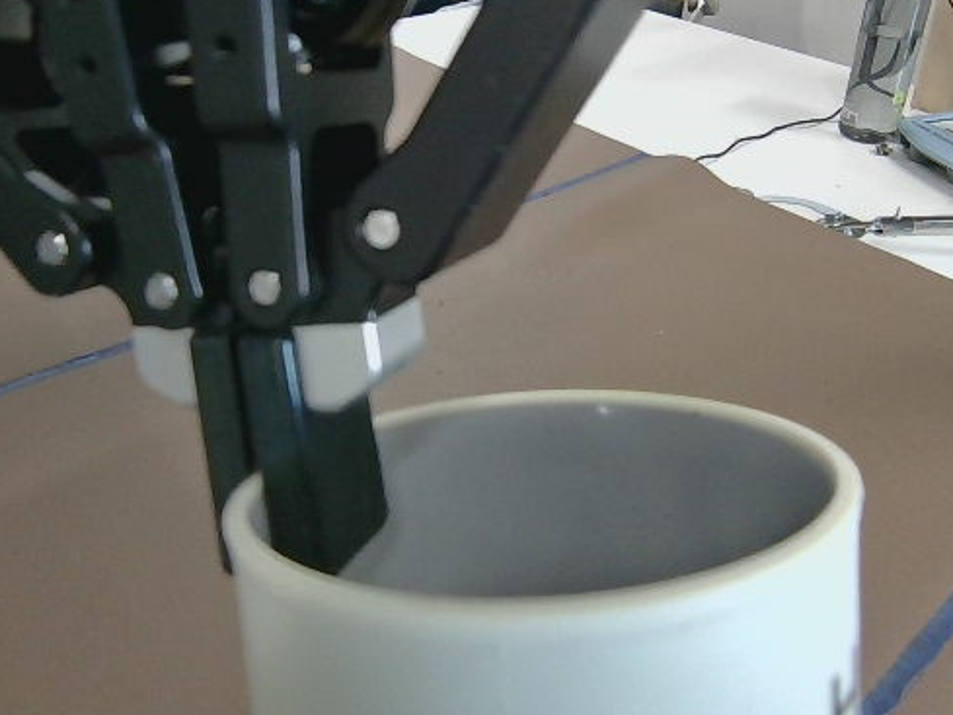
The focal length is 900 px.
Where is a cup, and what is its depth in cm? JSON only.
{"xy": [593, 554], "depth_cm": 15.4}
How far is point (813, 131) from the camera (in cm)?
113.1
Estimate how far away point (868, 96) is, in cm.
107.5
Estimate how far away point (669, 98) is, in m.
1.22
